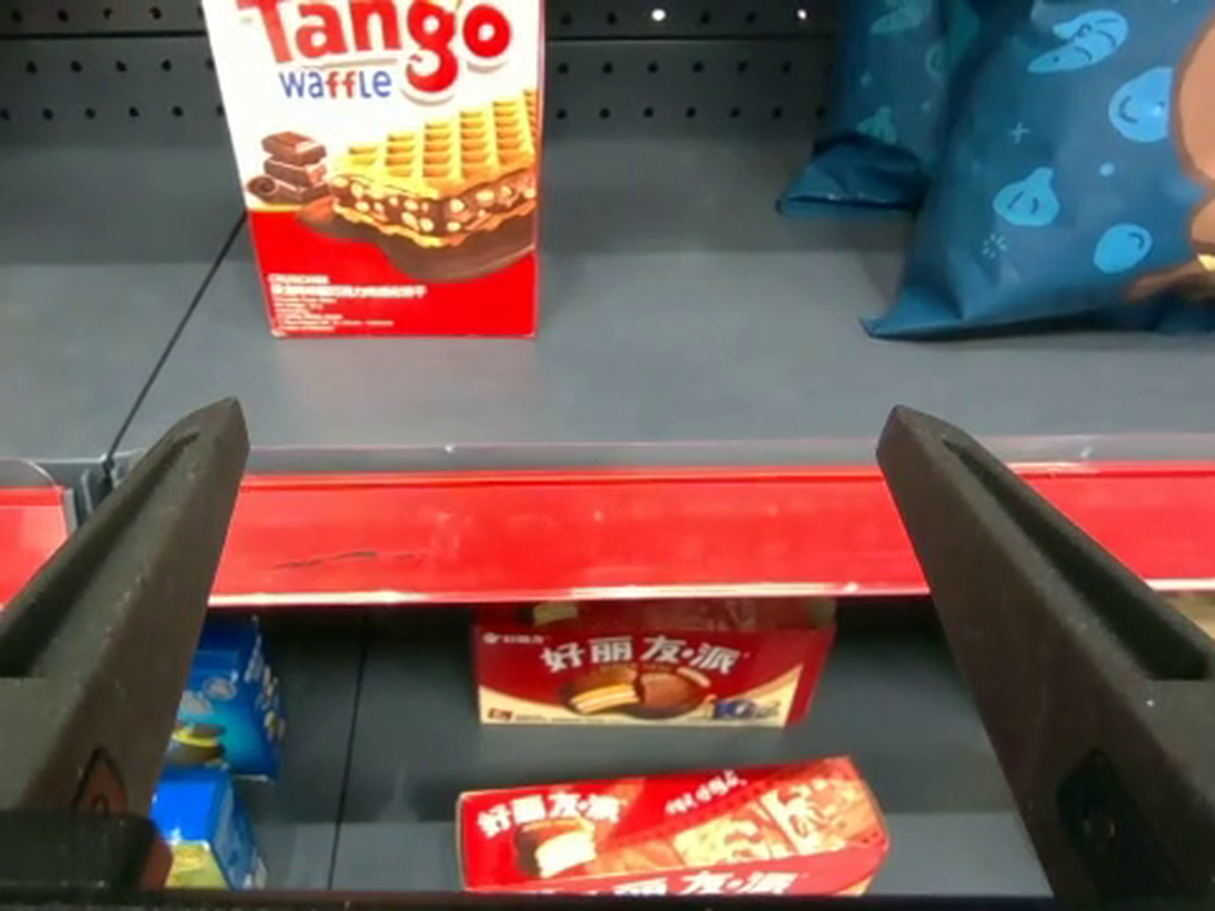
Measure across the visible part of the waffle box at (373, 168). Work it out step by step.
True size ≈ 10.6 cm
Edges: (239, 168), (537, 168)
Size in pixels = 537 - 239 = 298 px
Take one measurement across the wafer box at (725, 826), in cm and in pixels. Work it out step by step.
True size ≈ 26.3 cm
Edges: (459, 826), (884, 826)
Size in pixels = 884 - 459 = 425 px
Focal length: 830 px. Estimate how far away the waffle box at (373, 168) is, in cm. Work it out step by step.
Distance from the camera = focal length · true size / size in pixels = 830 · 10.6 / 298 = 29.5 cm
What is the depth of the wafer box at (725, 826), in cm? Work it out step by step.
Distance from the camera = focal length · true size / size in pixels = 830 · 26.3 / 425 = 51.4 cm
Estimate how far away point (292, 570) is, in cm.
28.0
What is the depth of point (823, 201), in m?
0.42
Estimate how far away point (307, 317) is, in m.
0.32
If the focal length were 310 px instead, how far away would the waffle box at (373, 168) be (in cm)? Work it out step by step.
Distance from the camera = focal length · true size / size in pixels = 310 · 10.6 / 298 = 11.0 cm
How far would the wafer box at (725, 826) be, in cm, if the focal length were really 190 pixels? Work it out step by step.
Distance from the camera = focal length · true size / size in pixels = 190 · 26.3 / 425 = 11.8 cm
